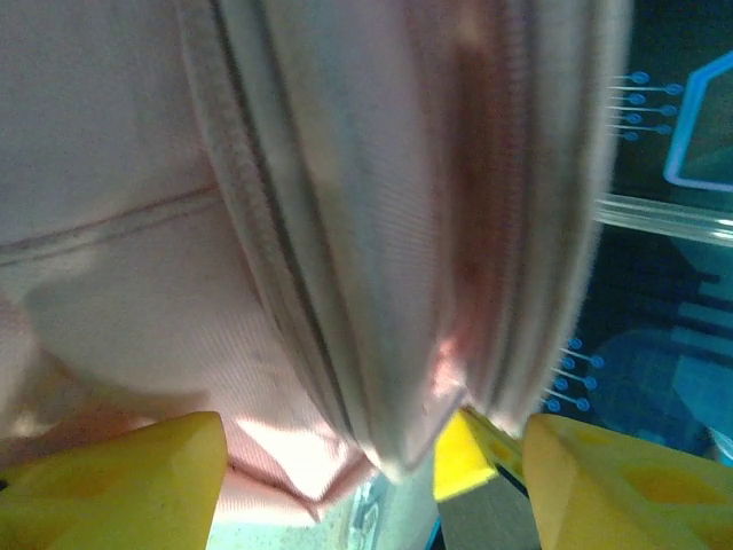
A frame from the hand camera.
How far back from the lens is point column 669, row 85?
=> 0.553 m.
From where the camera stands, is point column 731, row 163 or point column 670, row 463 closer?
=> Point column 670, row 463.
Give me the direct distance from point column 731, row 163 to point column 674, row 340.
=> 0.270 m.
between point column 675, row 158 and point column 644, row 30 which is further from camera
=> Point column 675, row 158.
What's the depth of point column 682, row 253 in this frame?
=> 0.731 m.
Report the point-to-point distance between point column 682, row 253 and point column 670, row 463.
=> 0.817 m.
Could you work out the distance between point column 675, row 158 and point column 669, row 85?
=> 0.141 m.
